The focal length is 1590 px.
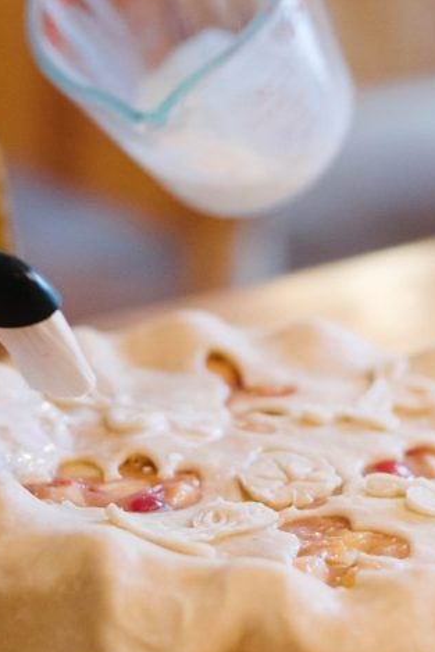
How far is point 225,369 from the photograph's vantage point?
2.24ft

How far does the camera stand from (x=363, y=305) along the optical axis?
35.0 inches

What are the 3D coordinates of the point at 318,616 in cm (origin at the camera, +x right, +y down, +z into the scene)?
(3, 9, 47)

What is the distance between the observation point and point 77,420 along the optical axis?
0.62 meters

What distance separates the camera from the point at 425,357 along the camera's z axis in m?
0.69

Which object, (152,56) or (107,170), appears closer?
(152,56)

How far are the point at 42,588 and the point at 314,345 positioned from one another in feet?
0.77

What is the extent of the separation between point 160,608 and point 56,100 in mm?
1791

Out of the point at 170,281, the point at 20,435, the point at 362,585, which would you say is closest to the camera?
the point at 362,585

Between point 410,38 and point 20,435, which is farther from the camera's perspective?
point 410,38

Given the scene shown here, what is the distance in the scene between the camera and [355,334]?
0.78m

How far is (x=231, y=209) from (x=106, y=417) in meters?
0.18

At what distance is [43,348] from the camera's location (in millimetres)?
549

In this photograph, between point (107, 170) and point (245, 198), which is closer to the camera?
point (245, 198)

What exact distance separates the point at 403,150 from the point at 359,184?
23 cm

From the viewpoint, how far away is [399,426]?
2.06 ft

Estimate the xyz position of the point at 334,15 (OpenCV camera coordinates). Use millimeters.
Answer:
(167, -443, 2257)

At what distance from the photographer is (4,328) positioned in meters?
0.54

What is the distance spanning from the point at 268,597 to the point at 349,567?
0.17ft

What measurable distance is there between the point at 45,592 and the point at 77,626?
2 cm

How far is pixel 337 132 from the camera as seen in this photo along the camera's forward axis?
2.53 feet

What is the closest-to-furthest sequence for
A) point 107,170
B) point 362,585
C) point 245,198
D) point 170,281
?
point 362,585
point 245,198
point 107,170
point 170,281

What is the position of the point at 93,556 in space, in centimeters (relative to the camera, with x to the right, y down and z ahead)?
(-4, 7, 48)
